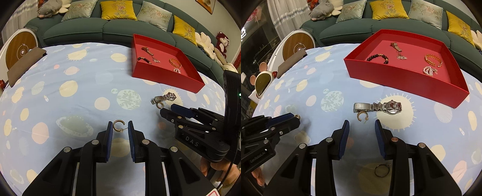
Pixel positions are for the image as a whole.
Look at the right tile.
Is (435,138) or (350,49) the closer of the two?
(435,138)

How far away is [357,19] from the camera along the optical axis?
795 mm

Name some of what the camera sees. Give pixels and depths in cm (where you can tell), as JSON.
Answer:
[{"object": "earring", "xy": [296, 116]}, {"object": "red box", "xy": [398, 78], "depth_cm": 13.8}, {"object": "thin ring", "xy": [382, 170]}, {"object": "silver watch", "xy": [376, 106], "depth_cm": 14.3}]

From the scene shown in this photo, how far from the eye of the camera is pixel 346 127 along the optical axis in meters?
0.10

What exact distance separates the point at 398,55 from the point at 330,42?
1016 mm

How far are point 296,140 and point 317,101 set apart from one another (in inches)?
3.79

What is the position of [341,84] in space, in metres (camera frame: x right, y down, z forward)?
(-0.043, -0.027, 0.194)

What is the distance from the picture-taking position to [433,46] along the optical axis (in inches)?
8.34

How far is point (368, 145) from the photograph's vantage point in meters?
0.12

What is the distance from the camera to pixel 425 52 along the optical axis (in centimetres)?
22.2

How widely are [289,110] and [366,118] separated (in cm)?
19.6

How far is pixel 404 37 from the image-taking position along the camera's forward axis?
0.828ft

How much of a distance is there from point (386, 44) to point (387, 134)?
0.980 feet

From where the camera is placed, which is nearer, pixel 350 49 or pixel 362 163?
pixel 362 163

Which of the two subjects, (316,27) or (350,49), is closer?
(350,49)

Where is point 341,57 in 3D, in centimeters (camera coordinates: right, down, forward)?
(-6.3, -12.6, 26.6)

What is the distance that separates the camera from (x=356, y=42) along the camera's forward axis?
835mm

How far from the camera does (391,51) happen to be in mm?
242
